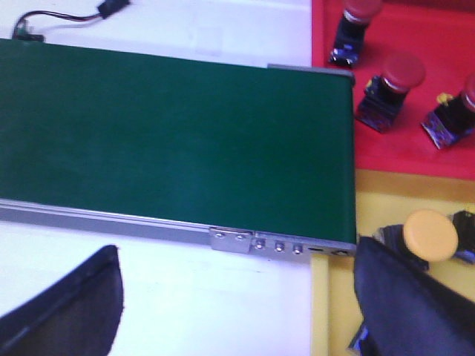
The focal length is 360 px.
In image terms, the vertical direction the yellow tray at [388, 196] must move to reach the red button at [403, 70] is up.
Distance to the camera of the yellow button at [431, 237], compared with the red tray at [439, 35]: closer.
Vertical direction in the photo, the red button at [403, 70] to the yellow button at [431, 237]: down.
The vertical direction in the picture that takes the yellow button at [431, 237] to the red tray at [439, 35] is up.
